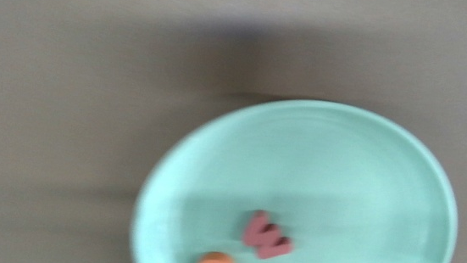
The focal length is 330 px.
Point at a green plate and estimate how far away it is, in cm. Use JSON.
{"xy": [349, 185], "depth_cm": 20.7}
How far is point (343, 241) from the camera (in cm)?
22.5
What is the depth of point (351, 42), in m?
0.175
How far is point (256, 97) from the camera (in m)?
0.187
